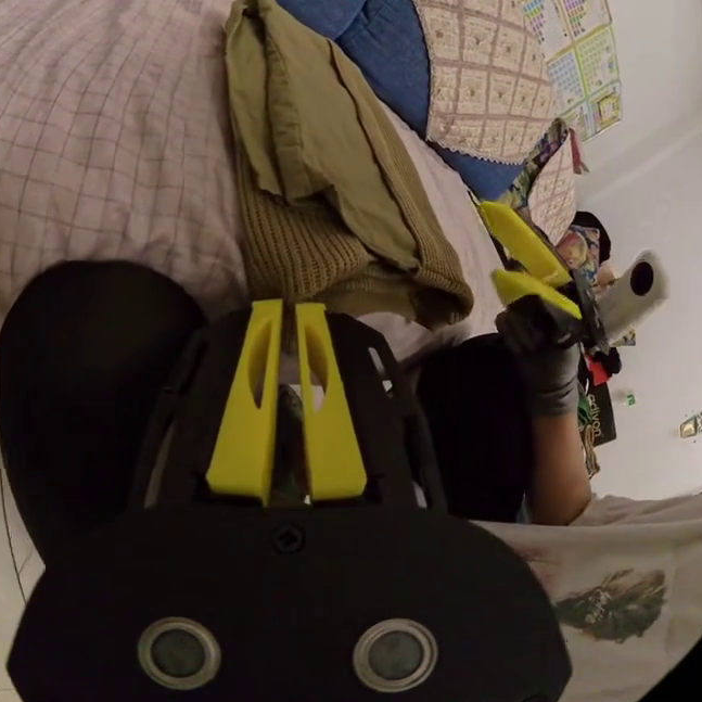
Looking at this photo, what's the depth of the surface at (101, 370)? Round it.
0.16 m
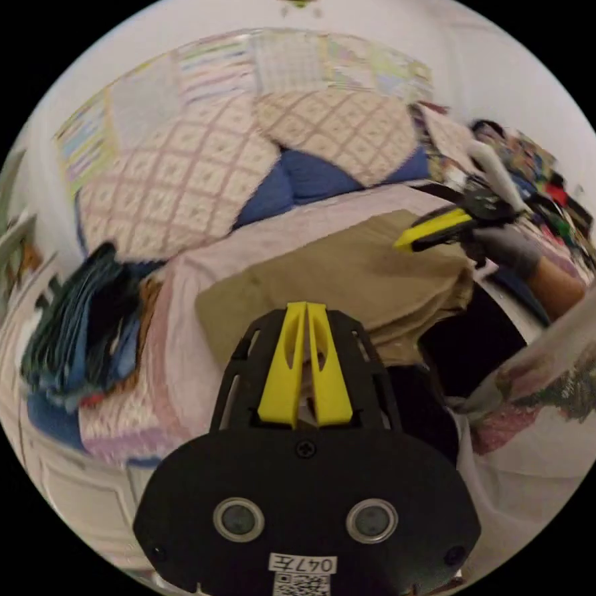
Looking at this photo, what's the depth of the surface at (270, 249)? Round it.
0.69 m
